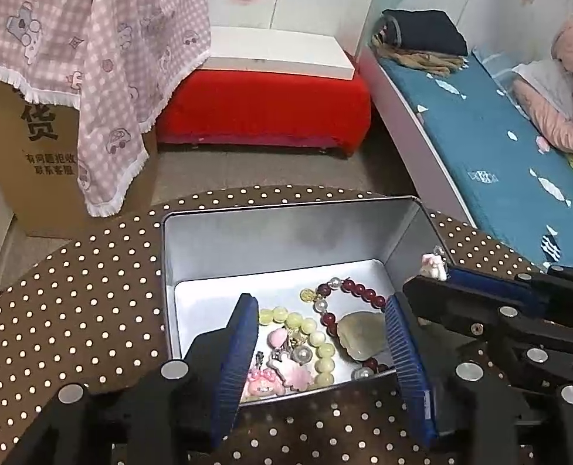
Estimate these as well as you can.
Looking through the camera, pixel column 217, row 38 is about 114.8 centimeters away.
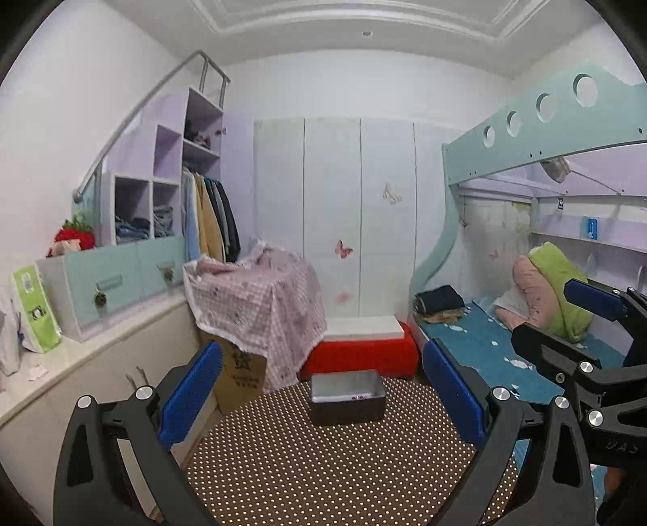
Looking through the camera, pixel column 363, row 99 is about 153.7 centimeters away.
